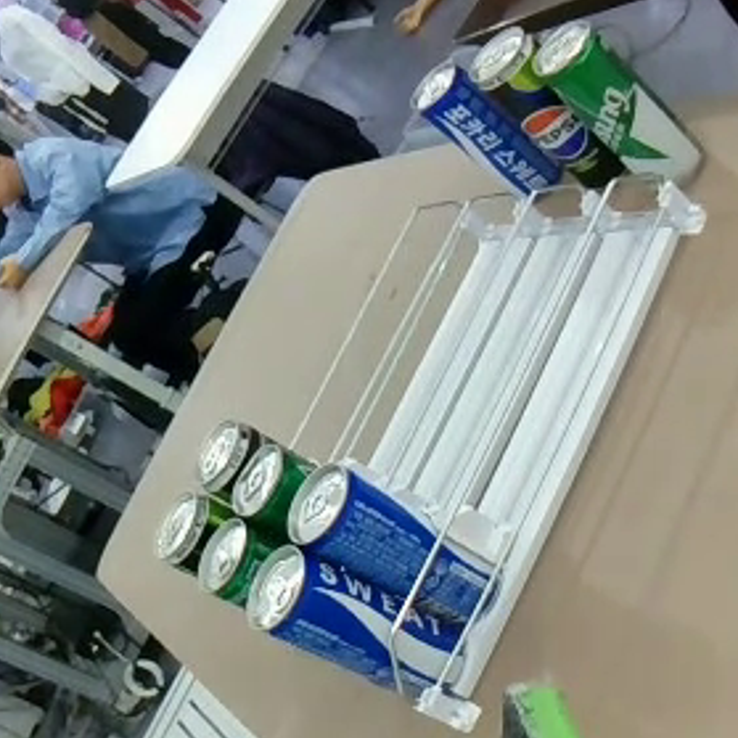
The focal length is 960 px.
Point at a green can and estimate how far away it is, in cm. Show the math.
Position in the image: (279, 474)
Opposite edges: (254, 525), (287, 450)
Apparent span = √((287 − 254)² + (525 − 450)²) = 82 px
Physical span ≈ 5.3 cm
Depth = focal length × physical span / apparent span = 960 × 5.3 / 82 = 62.0 cm
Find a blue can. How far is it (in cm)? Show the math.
Position in the image: (347, 522)
Opposite edges: (373, 582), (414, 511)
Apparent span = √((414 − 373)² + (582 − 511)²) = 82 px
Physical span ≈ 4.8 cm
Depth = focal length × physical span / apparent span = 960 × 4.8 / 82 = 56.2 cm
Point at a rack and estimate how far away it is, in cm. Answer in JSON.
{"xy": [482, 398], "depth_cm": 70.8}
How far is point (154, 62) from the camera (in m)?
5.154
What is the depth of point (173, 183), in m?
2.743
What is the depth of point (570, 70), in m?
0.577
